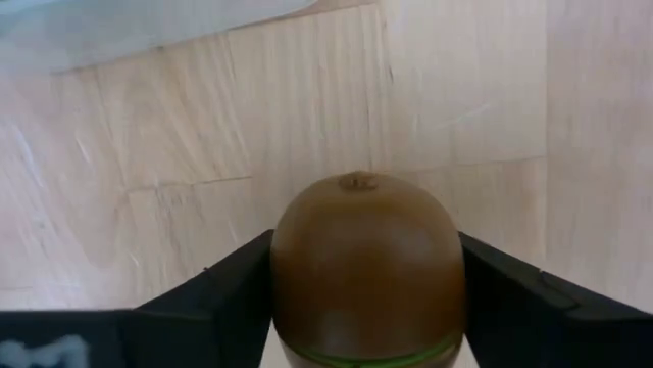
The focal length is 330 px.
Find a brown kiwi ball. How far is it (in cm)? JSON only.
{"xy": [368, 269], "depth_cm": 6.9}
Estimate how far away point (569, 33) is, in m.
0.094
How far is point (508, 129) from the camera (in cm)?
10.0
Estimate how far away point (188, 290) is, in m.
0.064
